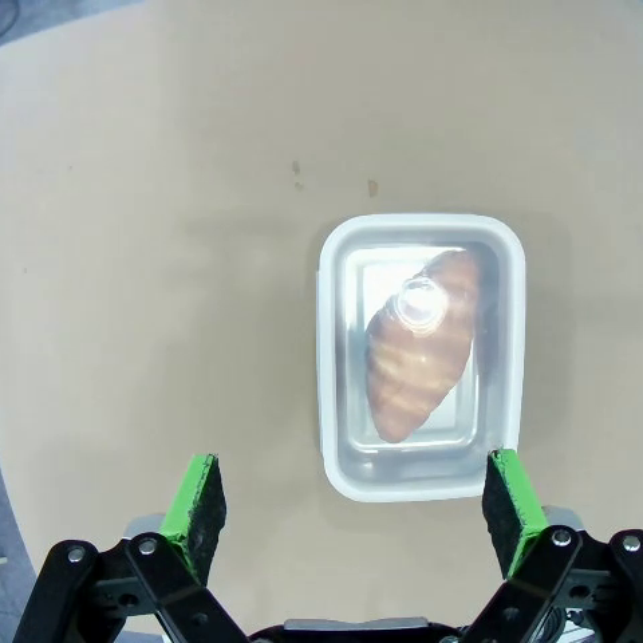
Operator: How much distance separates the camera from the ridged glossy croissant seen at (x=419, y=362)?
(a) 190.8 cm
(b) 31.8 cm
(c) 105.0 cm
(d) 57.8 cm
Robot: b
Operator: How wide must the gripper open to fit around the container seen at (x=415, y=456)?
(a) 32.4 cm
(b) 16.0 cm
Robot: b
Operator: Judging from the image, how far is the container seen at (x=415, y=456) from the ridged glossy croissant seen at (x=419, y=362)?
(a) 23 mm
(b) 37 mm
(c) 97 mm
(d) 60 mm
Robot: c
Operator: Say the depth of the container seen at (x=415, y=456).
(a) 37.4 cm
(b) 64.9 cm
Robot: a
